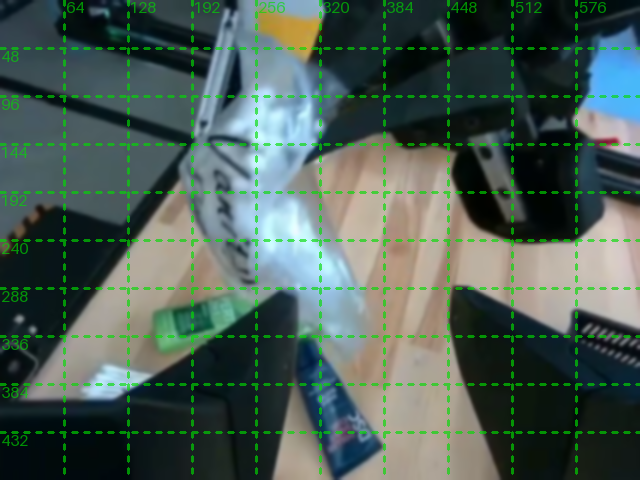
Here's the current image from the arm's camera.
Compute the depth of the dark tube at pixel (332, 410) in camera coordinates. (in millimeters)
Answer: 346 millimetres
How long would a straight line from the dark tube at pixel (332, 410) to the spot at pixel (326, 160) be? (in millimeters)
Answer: 296 millimetres
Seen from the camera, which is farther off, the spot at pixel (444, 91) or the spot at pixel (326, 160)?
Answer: the spot at pixel (326, 160)
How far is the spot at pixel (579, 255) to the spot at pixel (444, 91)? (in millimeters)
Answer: 434 millimetres
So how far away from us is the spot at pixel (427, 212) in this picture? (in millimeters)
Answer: 495 millimetres
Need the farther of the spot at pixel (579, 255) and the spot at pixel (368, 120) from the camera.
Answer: the spot at pixel (579, 255)
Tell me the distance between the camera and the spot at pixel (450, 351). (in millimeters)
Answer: 398 millimetres
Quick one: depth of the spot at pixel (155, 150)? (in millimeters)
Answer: 1644 millimetres
